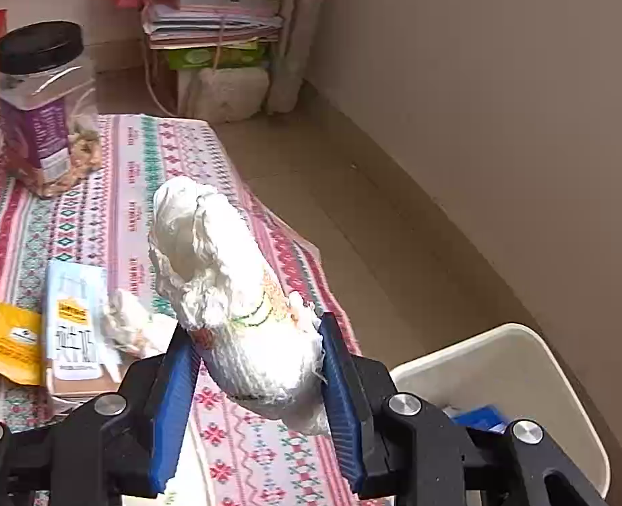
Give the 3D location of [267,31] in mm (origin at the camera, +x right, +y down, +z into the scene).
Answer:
(-92, -517, 870)

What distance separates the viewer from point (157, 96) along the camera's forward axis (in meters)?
0.954

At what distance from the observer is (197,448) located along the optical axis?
215mm

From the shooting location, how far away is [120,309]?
0.842ft

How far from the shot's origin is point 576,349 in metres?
0.586

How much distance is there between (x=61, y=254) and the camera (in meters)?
0.331

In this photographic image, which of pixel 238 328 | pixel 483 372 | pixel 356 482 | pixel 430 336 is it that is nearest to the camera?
pixel 356 482

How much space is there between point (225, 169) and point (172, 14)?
0.538m

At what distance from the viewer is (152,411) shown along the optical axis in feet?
0.241

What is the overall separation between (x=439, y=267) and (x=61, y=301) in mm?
701

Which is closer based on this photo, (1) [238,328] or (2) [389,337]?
(1) [238,328]

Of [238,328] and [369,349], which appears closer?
[238,328]

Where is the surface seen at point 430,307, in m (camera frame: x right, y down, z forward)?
(0.220, 0.101, 0.739)

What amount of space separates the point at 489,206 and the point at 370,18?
488 millimetres

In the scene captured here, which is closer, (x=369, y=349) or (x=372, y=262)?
(x=369, y=349)

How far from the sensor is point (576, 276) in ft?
1.883

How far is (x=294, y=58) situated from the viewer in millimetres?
929

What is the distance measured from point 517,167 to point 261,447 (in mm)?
600

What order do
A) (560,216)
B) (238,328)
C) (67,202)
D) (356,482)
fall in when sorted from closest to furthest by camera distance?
(356,482) → (238,328) → (67,202) → (560,216)

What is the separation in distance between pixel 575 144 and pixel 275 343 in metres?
0.627

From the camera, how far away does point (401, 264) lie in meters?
0.796

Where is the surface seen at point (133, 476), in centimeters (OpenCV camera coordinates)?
(-2.9, 4.0, 6.0)

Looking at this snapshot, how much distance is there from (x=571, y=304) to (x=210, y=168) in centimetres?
59.5
